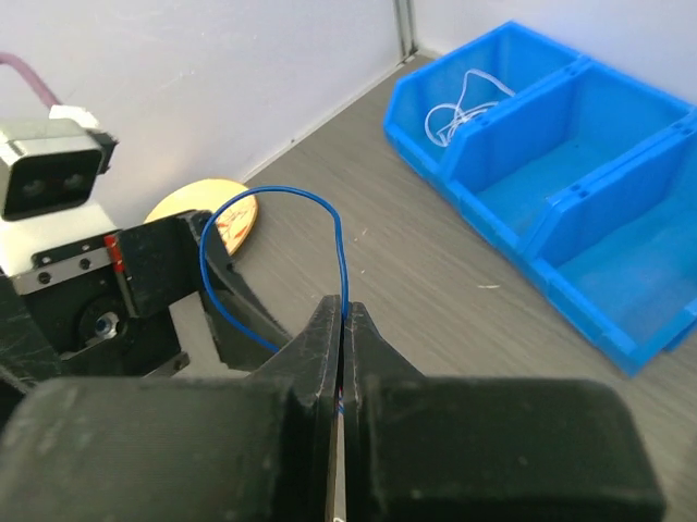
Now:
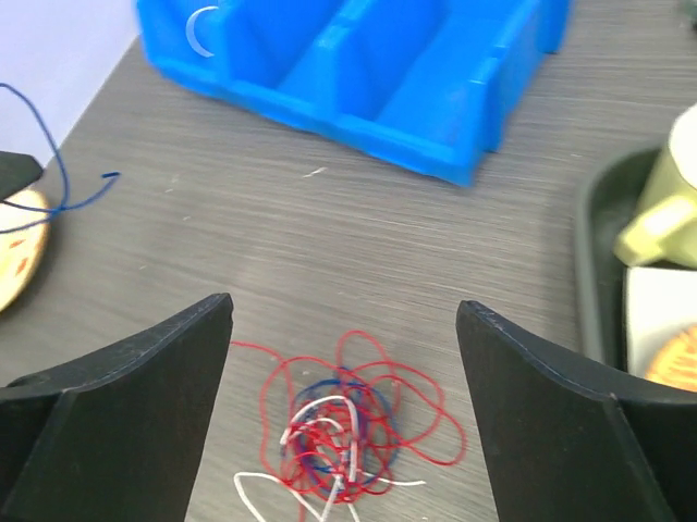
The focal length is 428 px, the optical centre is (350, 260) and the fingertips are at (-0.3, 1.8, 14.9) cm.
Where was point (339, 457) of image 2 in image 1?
out of view
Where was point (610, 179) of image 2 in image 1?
out of view
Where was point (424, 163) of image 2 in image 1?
[599, 338]
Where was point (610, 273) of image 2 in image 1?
out of view
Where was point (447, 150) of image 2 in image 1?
[629, 342]
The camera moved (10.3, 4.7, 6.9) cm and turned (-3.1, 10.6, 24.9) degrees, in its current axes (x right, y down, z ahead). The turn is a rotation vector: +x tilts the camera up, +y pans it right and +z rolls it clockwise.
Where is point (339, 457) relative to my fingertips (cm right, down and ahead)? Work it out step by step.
In image 1: out of view, so can't triangulate
Depth ≈ 32.8 cm
Right of the camera = (x - centre x) · depth / focal length = (339 - 350) · 32.8 / 428 = -0.8 cm
Down from the camera = (y - centre y) · depth / focal length = (457 - 260) · 32.8 / 428 = 15.1 cm
From the fingertips = (right, down, depth) - fingertips = (-0.8, 15.1, 32.8) - (-0.3, 1.8, 14.9) = (-0.5, 13.3, 17.9) cm
Would the fingertips close on that exact spot? no
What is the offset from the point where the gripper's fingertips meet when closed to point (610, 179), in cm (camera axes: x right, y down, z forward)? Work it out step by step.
In image 1: out of view, so can't triangulate
Depth ≈ 31.4 cm
Right of the camera ≈ 19.3 cm
Down from the camera ≈ -6.0 cm
From the fingertips = (right, down, depth) - fingertips = (19.3, -6.0, 31.4) - (-0.3, 1.8, 14.9) = (19.6, -7.8, 16.5) cm
Would the fingertips close on that exact spot? no
